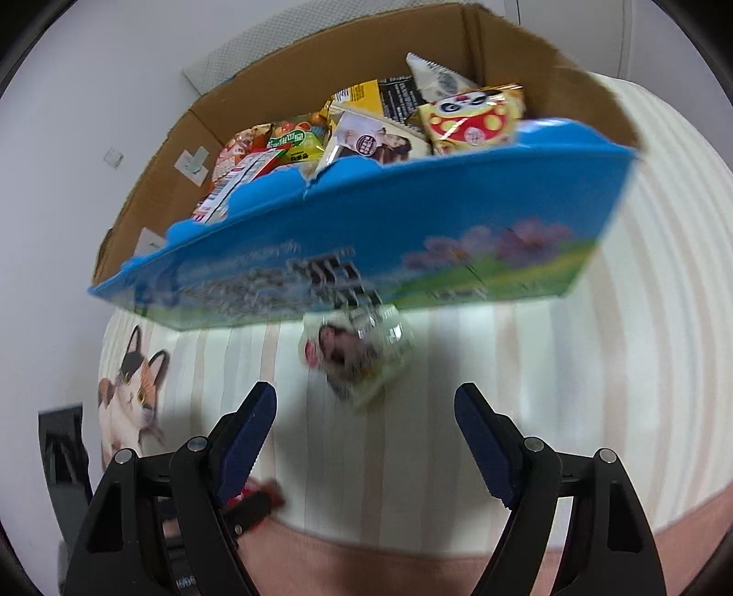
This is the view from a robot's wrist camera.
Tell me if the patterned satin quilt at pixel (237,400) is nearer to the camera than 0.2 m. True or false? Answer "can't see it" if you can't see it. can't see it
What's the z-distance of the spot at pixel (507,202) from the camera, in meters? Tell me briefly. 0.063 m, roughly.
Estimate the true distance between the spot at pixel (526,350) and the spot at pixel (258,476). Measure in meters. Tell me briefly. Roughly 0.169 m.
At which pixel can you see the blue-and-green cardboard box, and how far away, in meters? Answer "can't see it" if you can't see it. (412,229), 0.079 m
